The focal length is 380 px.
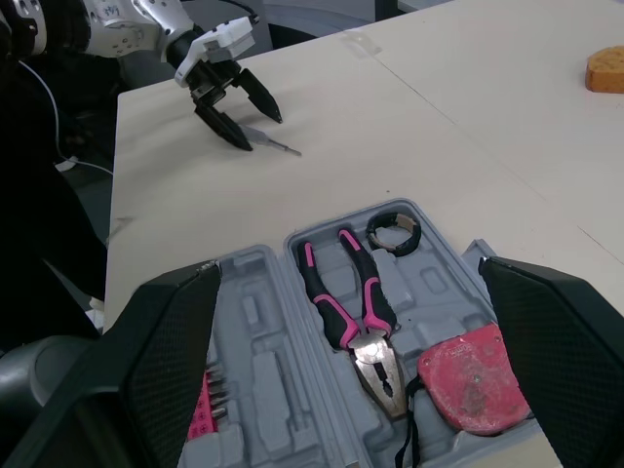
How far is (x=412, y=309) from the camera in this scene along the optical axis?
277 mm

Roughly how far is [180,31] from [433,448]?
45.4 cm

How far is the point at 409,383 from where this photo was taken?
0.235 m

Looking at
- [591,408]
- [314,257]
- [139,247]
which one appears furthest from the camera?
[139,247]

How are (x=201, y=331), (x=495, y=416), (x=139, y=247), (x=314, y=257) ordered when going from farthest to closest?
1. (x=139, y=247)
2. (x=314, y=257)
3. (x=495, y=416)
4. (x=201, y=331)

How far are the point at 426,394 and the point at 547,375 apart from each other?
17.5 centimetres

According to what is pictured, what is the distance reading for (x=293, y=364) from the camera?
25.8 cm

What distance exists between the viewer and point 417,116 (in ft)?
1.522

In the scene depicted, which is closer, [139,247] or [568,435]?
[568,435]

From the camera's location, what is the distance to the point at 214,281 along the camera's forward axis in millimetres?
93

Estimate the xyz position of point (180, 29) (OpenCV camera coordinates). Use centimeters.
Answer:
(-14.7, -22.6, 42.0)

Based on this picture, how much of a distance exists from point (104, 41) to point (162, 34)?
60 mm

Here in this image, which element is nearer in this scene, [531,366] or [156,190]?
[531,366]

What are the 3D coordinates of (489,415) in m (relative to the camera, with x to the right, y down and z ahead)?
(0.098, 0.102, 0.213)

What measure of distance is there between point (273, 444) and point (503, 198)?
28.3cm

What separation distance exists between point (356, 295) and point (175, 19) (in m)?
0.364

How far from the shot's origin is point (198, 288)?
83 millimetres

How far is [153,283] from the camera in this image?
0.247 ft

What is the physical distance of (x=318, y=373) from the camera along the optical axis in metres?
0.250

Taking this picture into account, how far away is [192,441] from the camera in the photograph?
229 millimetres

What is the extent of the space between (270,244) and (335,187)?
93mm

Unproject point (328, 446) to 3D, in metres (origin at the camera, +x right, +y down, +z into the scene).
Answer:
(0.008, 0.122, 0.220)

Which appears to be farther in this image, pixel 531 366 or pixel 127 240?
pixel 127 240
